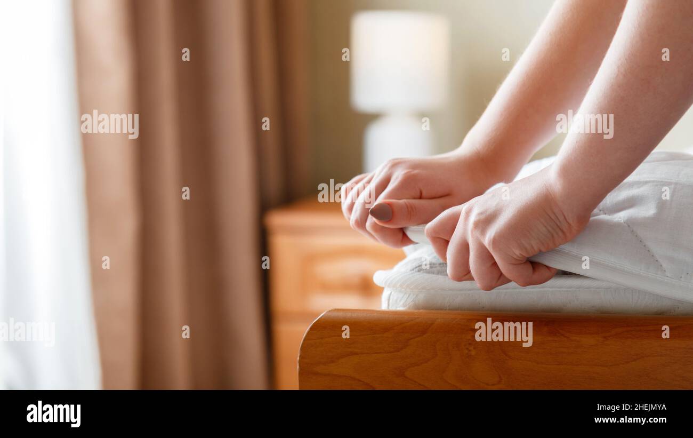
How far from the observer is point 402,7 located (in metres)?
2.12

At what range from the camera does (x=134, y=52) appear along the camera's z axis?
1.44m

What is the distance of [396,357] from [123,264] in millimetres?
1070

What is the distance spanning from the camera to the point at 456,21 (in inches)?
82.4

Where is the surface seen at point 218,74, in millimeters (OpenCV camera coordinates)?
(-360, -405, 1743)

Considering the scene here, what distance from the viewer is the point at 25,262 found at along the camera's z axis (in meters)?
1.28

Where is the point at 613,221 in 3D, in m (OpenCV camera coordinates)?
(0.22, 0.00, 0.51)

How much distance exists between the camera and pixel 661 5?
42cm

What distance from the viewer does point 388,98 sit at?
6.07 feet

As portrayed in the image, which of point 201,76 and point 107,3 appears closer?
point 107,3

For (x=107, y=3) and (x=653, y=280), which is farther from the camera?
(x=107, y=3)

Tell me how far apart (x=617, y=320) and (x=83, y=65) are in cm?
124

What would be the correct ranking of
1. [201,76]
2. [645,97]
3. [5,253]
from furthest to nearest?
[201,76] > [5,253] > [645,97]

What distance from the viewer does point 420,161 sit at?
645mm

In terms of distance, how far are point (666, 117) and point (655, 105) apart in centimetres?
1

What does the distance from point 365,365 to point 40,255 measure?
102cm

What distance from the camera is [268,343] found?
1.93 metres

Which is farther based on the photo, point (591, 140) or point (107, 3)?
point (107, 3)

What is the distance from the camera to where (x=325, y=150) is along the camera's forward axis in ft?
7.32

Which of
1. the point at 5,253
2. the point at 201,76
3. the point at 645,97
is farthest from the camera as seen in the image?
the point at 201,76

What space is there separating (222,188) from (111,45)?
53 cm

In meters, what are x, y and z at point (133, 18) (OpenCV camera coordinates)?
(-0.50, -0.47, 1.47)
